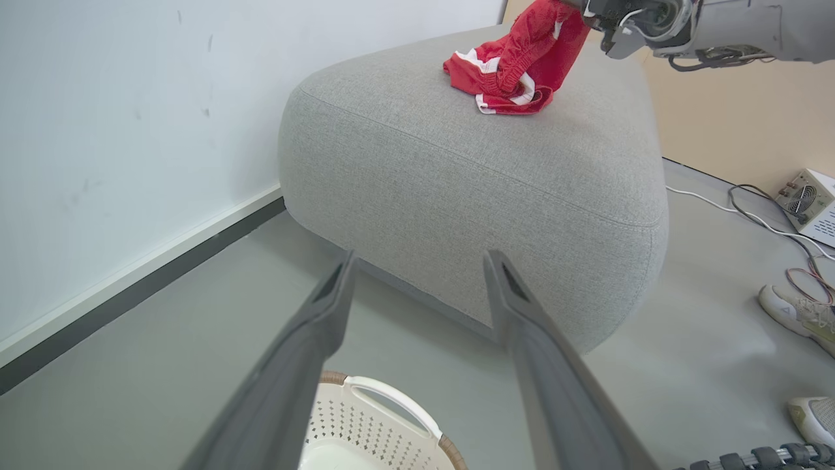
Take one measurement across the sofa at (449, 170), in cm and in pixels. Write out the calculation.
Physical size ≈ 52.3 cm
Edges: (279, 131), (669, 221)
Apparent size = √((669 - 279)² + (221 - 131)²) = 400 px
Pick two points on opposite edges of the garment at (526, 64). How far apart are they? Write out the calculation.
Physical size ≈ 9.6 cm
Edges: (507, 34), (550, 101)
Apparent size = √((550 - 507)² + (101 - 34)²) = 80 px
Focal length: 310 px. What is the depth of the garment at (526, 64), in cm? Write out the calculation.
Distance from the camera = focal length · physical size / apparent size = 310 · 9.6 / 80 = 37.2 cm
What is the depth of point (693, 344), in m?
0.609
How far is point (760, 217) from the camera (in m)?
1.035
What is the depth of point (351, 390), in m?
0.329
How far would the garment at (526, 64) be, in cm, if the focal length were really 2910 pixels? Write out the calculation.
Distance from the camera = focal length · physical size / apparent size = 2910 · 9.6 / 80 = 349.2 cm
